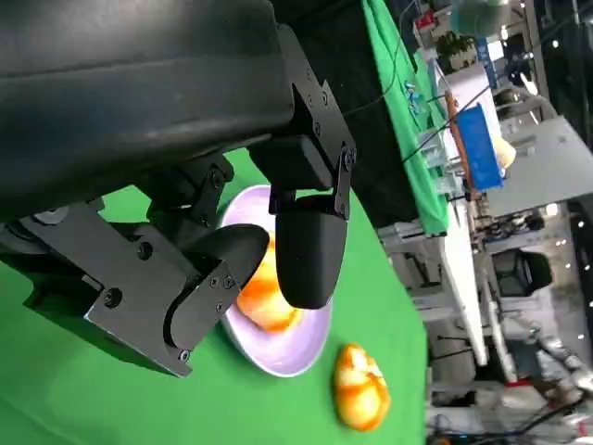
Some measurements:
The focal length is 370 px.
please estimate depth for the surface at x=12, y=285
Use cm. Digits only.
19.4

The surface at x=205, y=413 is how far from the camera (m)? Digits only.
0.278

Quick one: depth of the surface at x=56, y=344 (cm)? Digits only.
20.4

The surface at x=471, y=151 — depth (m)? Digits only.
1.015

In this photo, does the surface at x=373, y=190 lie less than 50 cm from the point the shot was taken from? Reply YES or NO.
NO

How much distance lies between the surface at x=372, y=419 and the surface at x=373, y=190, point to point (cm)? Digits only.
70.4

